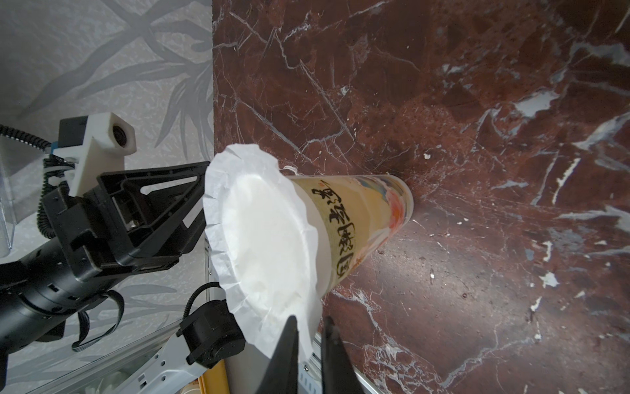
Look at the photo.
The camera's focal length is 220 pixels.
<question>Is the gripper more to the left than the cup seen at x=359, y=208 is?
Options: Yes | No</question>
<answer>Yes</answer>
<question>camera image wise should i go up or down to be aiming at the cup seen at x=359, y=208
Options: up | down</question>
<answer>up</answer>
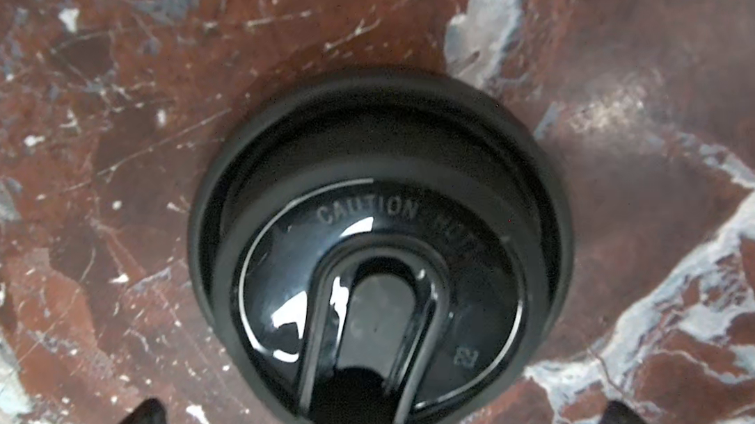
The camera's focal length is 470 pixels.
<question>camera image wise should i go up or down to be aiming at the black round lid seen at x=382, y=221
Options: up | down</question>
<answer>up</answer>
